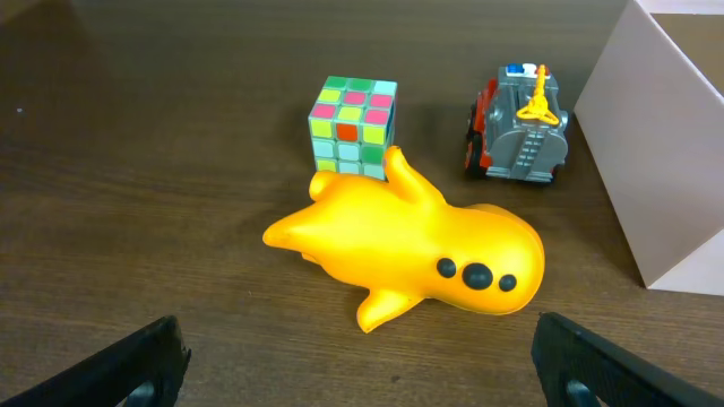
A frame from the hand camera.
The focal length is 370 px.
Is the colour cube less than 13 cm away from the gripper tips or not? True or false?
False
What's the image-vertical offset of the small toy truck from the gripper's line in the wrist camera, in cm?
Up: 1.7 cm
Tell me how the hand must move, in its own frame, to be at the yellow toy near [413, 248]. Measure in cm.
Right: 2.6 cm / down: 3.0 cm / forward: 8.7 cm
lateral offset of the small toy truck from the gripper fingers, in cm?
Right: 9.5 cm
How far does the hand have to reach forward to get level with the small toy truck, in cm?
15.6 cm
